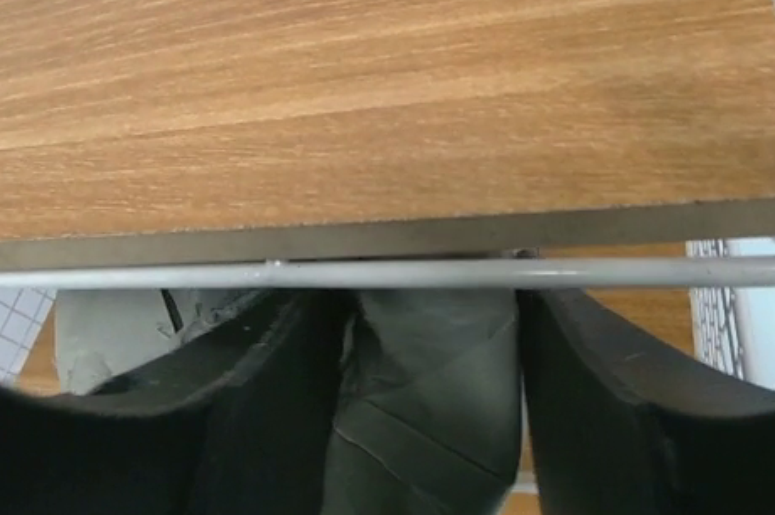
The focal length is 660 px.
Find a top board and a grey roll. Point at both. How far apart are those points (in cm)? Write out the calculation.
Top board: pixel (341, 0), depth ≈ 10.8 cm
Grey roll: pixel (432, 404), depth ≈ 12.2 cm
Gap in the image plane ≈ 7.2 cm
Depth gap = 12.2 − 10.8 = 1.4 cm
Distance = √(gap in the image plane² + depth gap²) = √(7.2² + 1.4²) = 7.3 cm
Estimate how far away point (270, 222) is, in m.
0.084
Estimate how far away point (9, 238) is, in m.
0.097
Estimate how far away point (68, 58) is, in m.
0.121
